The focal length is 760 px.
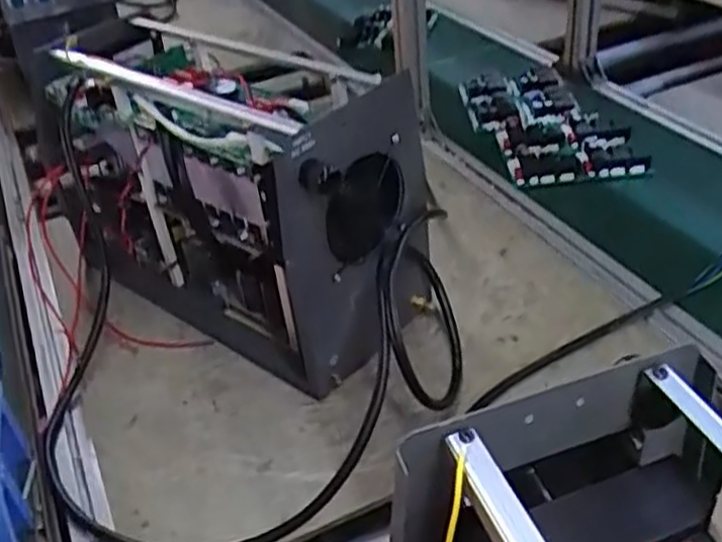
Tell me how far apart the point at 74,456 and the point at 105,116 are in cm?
37.4

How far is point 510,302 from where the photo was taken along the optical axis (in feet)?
2.892

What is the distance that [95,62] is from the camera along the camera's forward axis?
0.826 meters

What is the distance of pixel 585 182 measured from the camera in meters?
1.088

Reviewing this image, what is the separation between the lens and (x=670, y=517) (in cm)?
38.5

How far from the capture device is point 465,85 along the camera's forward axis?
129.1 centimetres

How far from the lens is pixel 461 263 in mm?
954

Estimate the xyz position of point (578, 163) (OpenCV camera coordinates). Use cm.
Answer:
(31.8, -15.7, 111.4)

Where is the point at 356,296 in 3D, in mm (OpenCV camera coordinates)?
(-5, 27, 792)

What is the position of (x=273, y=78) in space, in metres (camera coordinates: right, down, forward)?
(-0.162, -0.357, 1.416)

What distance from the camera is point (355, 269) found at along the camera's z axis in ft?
2.528

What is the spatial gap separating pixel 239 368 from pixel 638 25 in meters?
1.225

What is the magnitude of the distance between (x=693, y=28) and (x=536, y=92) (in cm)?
49.2

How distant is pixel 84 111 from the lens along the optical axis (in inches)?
33.09

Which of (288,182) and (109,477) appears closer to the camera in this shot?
(288,182)

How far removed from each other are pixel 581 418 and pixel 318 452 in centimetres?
38.8

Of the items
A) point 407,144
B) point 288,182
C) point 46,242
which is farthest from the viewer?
point 46,242

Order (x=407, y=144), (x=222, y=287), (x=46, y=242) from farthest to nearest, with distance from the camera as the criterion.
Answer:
(x=46, y=242), (x=222, y=287), (x=407, y=144)

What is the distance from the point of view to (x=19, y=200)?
1.150 m

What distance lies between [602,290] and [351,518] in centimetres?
39.9

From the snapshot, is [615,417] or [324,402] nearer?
[615,417]

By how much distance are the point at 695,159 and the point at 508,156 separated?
0.852ft

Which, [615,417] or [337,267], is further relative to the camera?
[337,267]
